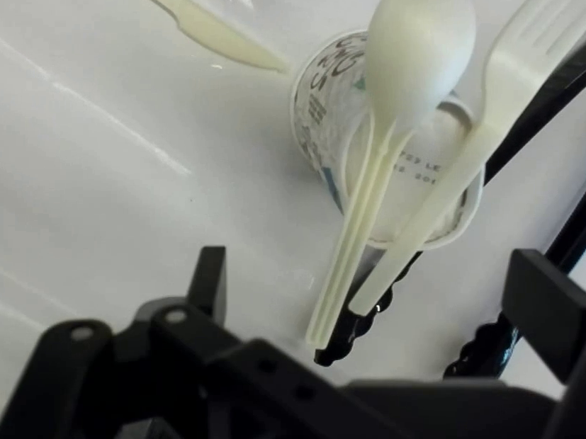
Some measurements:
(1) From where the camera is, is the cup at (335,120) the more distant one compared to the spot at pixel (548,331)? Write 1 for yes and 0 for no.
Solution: 1
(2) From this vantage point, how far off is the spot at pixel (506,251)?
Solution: Around 34.5 cm.
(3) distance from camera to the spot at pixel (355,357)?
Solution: Roughly 38.1 cm from the viewpoint.
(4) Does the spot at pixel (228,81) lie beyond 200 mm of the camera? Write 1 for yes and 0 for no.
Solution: 1
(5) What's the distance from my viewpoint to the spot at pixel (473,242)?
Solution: It's roughly 34.1 cm from the lens.
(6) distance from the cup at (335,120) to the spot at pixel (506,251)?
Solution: Roughly 18.9 cm in a straight line.
